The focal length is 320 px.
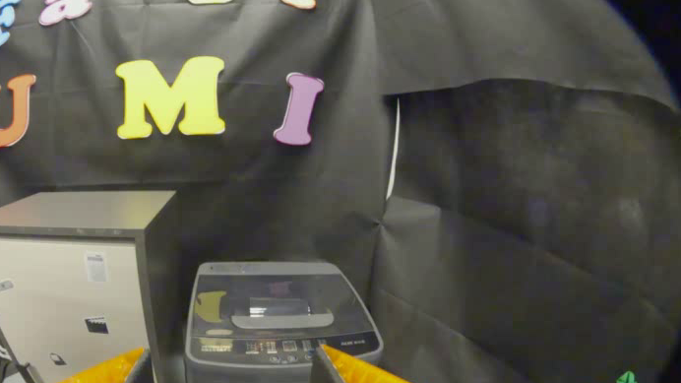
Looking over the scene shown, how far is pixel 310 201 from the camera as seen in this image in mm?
1142

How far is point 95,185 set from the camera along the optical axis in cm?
80.1

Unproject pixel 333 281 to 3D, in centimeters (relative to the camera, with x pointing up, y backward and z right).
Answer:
(-24.4, -73.9, -1.1)

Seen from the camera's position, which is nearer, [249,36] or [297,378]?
[297,378]

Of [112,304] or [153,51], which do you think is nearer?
[112,304]

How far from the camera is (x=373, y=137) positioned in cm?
111.9

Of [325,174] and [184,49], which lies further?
[325,174]

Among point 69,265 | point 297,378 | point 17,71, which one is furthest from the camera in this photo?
point 17,71

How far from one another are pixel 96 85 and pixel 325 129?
80.0 cm

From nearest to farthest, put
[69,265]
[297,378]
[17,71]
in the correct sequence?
1. [69,265]
2. [297,378]
3. [17,71]

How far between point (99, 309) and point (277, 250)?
2.454ft

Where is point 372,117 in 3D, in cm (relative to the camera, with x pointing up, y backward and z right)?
(30.0, -110.9, 12.7)

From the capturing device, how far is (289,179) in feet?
3.61

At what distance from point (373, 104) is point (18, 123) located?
1.26m

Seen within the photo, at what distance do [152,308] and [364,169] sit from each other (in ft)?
2.84

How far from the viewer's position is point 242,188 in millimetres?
1033

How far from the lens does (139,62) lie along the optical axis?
78.8 centimetres

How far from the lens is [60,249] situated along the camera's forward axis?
352mm

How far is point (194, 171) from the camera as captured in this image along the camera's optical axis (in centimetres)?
94.3

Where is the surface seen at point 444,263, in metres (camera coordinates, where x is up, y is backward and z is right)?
(-0.241, -0.948, 0.343)

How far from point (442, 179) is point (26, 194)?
4.572 ft

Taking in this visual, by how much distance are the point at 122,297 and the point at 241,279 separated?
0.30 m

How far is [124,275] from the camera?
1.336ft
